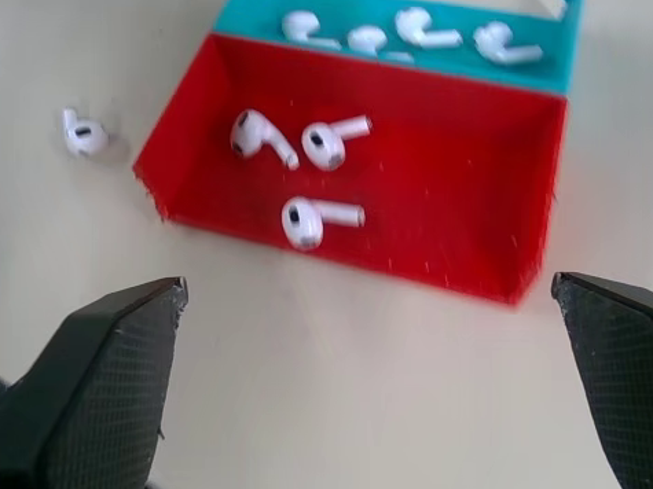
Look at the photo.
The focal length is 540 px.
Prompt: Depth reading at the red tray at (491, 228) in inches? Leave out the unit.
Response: 8.3

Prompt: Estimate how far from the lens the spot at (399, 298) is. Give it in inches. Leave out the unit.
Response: 8.2

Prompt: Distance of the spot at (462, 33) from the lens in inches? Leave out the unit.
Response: 10.2

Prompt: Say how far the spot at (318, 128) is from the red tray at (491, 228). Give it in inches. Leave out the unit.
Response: 3.2

